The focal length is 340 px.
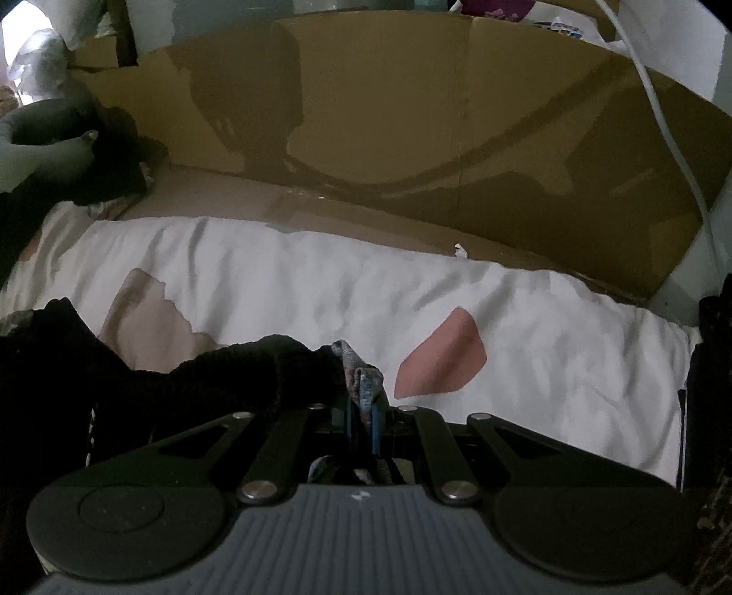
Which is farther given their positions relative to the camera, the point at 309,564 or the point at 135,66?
the point at 135,66

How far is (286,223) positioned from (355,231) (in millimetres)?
80

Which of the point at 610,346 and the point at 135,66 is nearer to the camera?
the point at 610,346

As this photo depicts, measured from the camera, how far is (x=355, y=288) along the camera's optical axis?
27.8cm

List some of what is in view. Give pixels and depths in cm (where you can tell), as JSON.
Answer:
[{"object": "brown cardboard wall", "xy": [411, 137], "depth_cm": 28.4}, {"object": "black garment", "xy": [160, 394]}, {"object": "white sheet", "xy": [320, 284], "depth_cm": 28.3}, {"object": "white cable", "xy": [659, 115]}]

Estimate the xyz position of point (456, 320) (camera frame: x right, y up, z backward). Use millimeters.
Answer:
(71, -7, -248)

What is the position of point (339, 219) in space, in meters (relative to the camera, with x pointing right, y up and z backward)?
(-0.023, 0.099, -0.360)

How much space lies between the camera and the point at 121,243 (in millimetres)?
335

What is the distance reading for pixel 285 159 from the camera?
15.01 inches

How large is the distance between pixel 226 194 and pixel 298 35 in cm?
23.4

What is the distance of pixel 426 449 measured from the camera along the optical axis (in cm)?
7.1

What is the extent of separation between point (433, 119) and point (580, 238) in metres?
0.170

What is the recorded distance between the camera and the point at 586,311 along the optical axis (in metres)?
0.225

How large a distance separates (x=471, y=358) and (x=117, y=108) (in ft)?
2.308

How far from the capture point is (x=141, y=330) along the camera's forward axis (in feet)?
0.851

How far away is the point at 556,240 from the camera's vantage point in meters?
0.277

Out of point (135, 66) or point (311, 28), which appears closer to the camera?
point (311, 28)

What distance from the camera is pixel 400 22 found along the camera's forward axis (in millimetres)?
202
